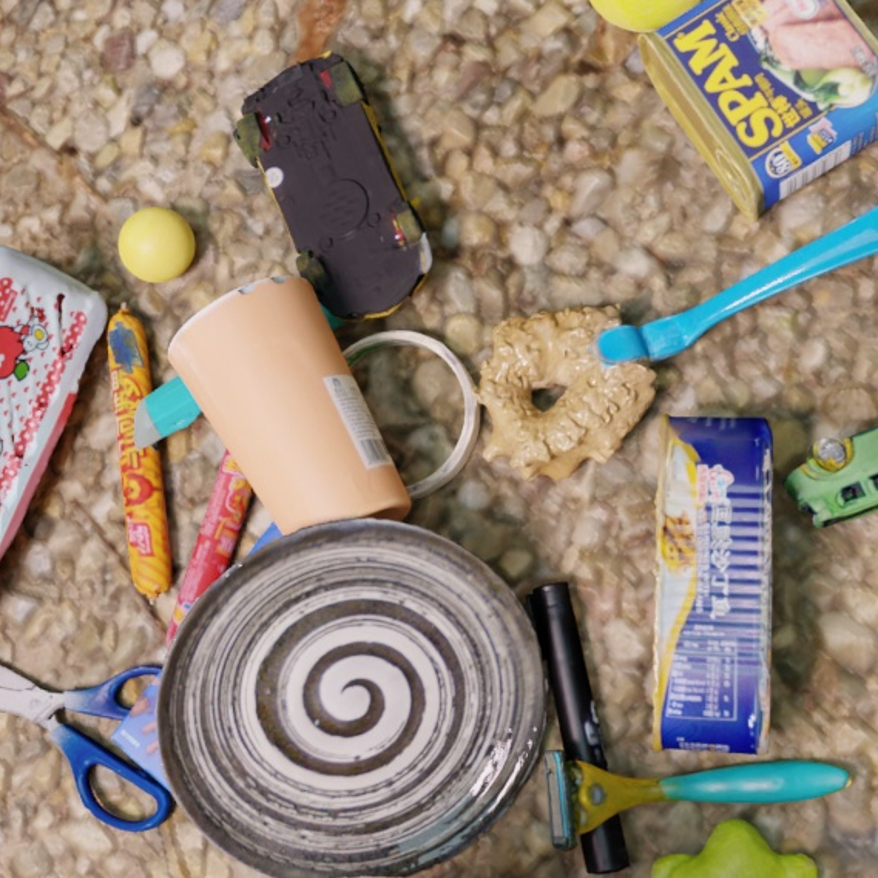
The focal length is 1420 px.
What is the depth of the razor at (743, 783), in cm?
62.1
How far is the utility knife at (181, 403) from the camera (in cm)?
73.2
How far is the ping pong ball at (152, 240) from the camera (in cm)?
75.3
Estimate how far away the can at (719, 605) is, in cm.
61.9
